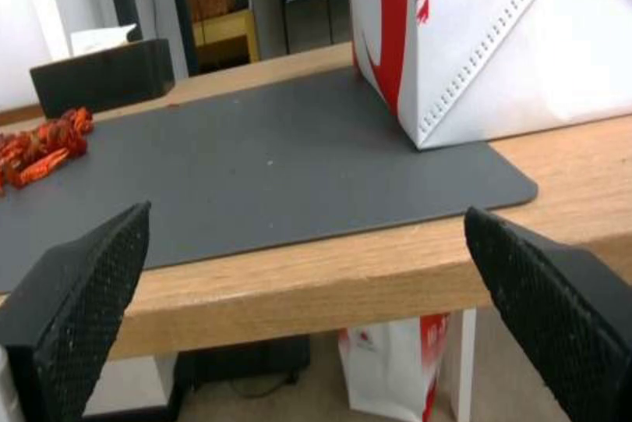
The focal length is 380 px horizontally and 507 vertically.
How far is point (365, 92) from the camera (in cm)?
42.6
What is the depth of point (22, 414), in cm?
6.8
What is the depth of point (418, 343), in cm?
92.8
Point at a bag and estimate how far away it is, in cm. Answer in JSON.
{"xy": [390, 359], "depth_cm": 97.0}
